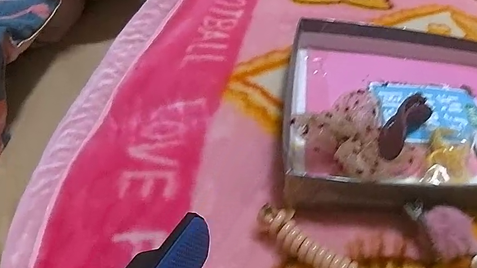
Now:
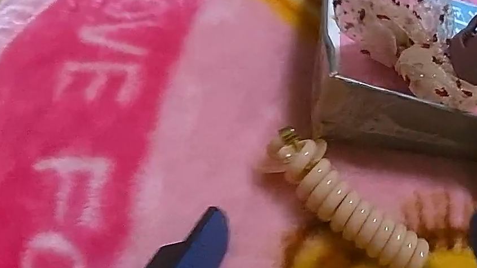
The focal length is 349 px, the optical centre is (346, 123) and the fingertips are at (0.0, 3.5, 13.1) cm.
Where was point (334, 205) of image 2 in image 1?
[297, 247]
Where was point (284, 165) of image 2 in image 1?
[268, 226]
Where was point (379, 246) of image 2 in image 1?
out of view
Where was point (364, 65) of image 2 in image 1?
[316, 157]
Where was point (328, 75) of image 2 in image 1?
[286, 172]
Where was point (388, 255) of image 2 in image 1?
out of view
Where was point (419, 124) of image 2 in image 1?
[351, 193]
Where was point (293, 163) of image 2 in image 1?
[272, 224]
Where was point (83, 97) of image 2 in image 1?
[140, 194]
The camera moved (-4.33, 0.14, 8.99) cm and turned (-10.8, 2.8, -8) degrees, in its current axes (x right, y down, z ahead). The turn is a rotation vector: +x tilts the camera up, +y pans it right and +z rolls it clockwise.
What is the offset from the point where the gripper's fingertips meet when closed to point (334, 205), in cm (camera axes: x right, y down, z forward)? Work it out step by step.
Same point in image 1: (297, 247)
Lens distortion: small
Corrected for the turn = (297, 247) rotated by (10.8, -2.8, 8) degrees = (270, 169)
Parallax in x = 270 - 334 = -64 px
Pixels from centre = 270 - 346 = -76 px
Depth = (focal length × move right - pixels from centre × move ahead) / parallax = (349 × (-4.33) - (-76) × 8.99) / (-64) = (-1511.17 - (-683.24)) / (-64) = -827.93 / (-64) = 12.9 cm
Right of the camera = (x - centre x) × depth / focal length = (334 - 346) × 12.9 / 349 = -0.4 cm
Down from the camera = (y - centre y) × depth / focal length = (205 - 123) × 12.9 / 349 = 3.0 cm
Offset = (right, down, depth) - fingertips = (-0.4, 3.0, 12.9) - (0.0, 3.5, 13.1) = (-0.4, -0.5, -0.2) cm
Is that point where the fingertips would close? yes
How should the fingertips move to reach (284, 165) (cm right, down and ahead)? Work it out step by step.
Same point in image 1: (268, 226)
Lens distortion: too large to triangulate
Depth by eye ≈ 12.7 cm
Right of the camera = (x - centre x) × depth / focal length = (284 - 346) × 12.7 / 349 = -2.3 cm
Down from the camera = (y - centre y) × depth / focal length = (165 - 123) × 12.7 / 349 = 1.5 cm
Offset = (right, down, depth) - fingertips = (-2.3, 1.5, 12.7) - (0.0, 3.5, 13.1) = (-2.3, -2.0, -0.4) cm
Is that point where the fingertips would close? no
